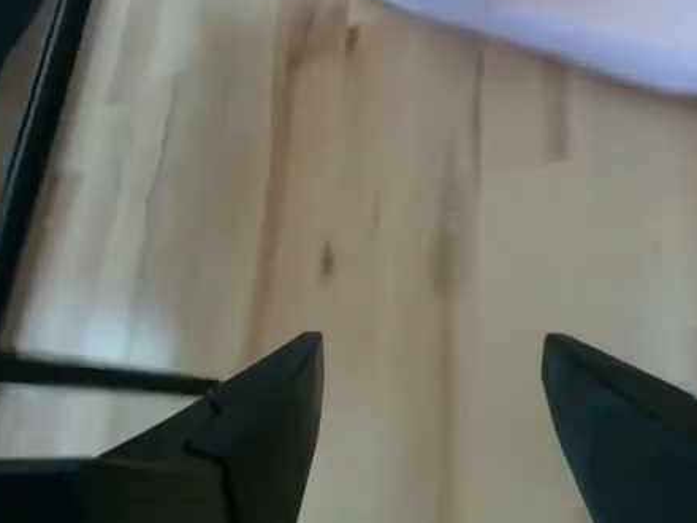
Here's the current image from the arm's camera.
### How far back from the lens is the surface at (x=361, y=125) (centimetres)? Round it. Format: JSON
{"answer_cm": 30}

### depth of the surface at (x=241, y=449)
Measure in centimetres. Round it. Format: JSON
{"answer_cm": 6}

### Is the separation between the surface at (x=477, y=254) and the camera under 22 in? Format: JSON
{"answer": true}

